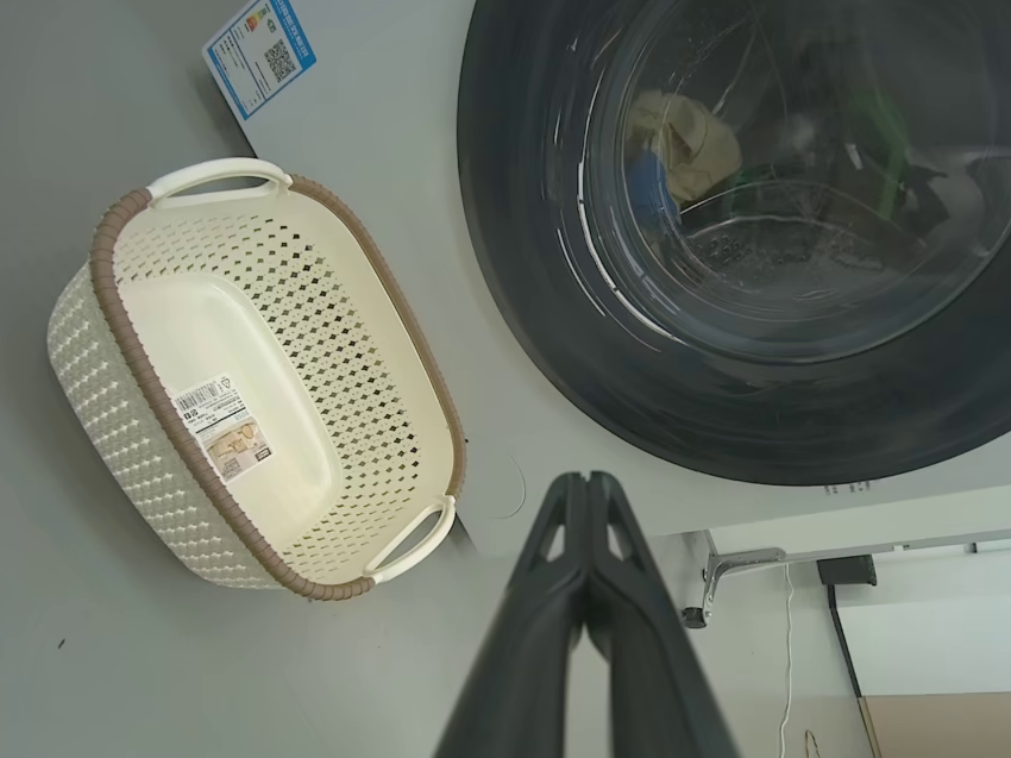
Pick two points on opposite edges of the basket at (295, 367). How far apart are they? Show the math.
Real size: about 23.6 cm
Edges: (107, 464), (407, 310)
Size in the image = sqrt((407 - 107)^2 + (464 - 310)^2) = 337 px
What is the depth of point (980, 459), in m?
0.44
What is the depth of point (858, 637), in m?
3.76
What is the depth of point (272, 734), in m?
0.45
